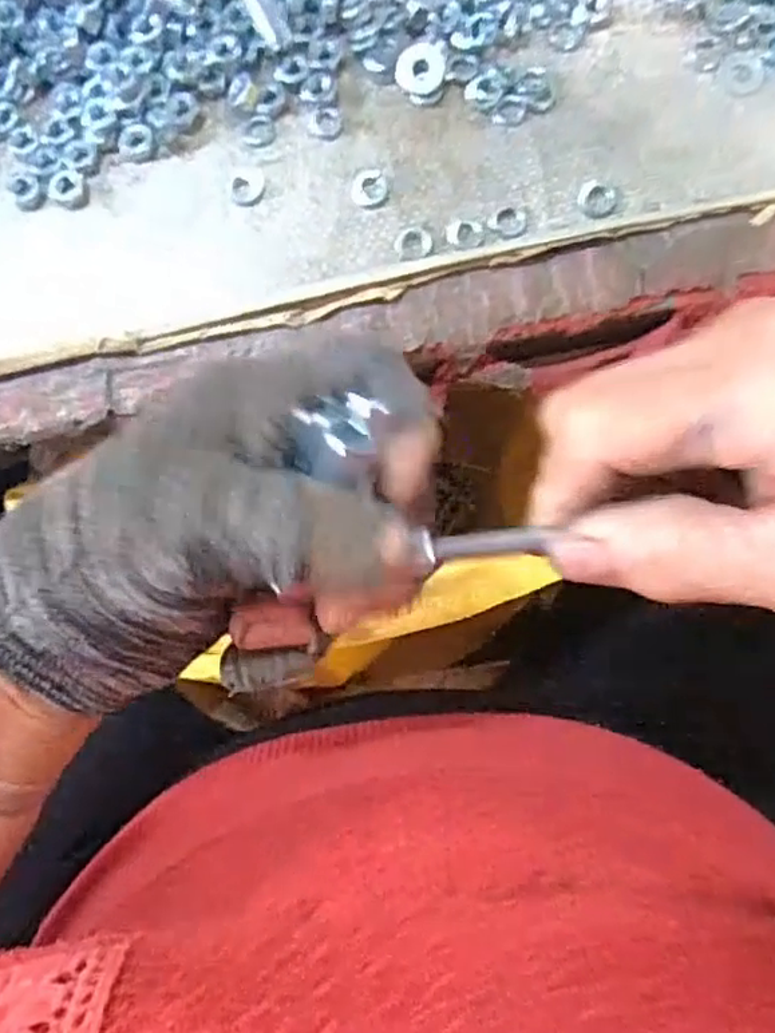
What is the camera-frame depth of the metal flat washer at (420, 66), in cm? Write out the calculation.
Edges: (421, 41), (421, 97)
Actual span across the line of sight ≈ 2.3 cm
Apparent span = 97 − 41 = 56 px
Focal length ≈ 800 px
Depth = focal length × actual span / apparent span = 800 × 2.3 / 56 = 32.9 cm
